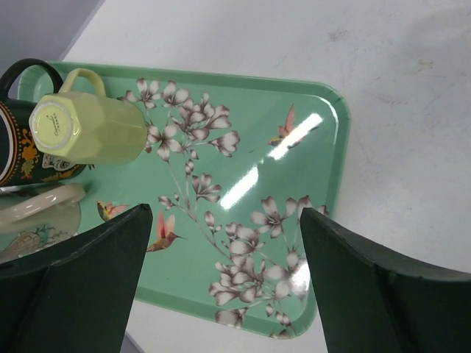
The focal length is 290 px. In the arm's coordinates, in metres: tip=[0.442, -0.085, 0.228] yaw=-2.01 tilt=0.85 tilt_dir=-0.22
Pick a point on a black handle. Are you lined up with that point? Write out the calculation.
Black handle: at (15, 70)
Where the gripper would land if lowered straight down: (272, 183)
Error right in the picture ≈ -0.282 m
Error up in the picture ≈ 0.128 m
Picture right, in the arm's axes = (cos(yaw), sin(yaw)) = (cos(-2.01), sin(-2.01)) = (-0.425, -0.905)
Picture up, in the arm's axes = (-sin(yaw), cos(yaw)) = (0.905, -0.425)
Move = error right × picture right + error up × picture up = -0.282 × (-0.425, -0.905) + 0.128 × (0.905, -0.425) = (0.236, 0.201) m
New position = tip + move = (0.442, -0.085) + (0.236, 0.201) = (0.678, 0.116) m
Length of the move = √(0.236² + 0.201²) = 0.310 m
Lined up (within 0.02 m)? 0.310 ≥ 0.02, so no
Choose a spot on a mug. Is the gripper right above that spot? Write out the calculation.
Mug: at (82, 128)
Where the gripper would land if lowered straight down: (272, 183)
Error right in the picture ≈ -0.174 m
Error up in the picture ≈ 0.057 m
Picture right, in the arm's axes = (cos(yaw), sin(yaw)) = (cos(-2.01), sin(-2.01)) = (-0.425, -0.905)
Picture up, in the arm's axes = (-sin(yaw), cos(yaw)) = (0.905, -0.425)
Move = error right × picture right + error up × picture up = -0.174 × (-0.425, -0.905) + 0.057 × (0.905, -0.425) = (0.126, 0.133) m
New position = tip + move = (0.442, -0.085) + (0.126, 0.133) = (0.568, 0.048) m
Length of the move = √(0.126² + 0.133²) = 0.183 m
Lined up (within 0.02 m)? 0.183 ≥ 0.02, so no
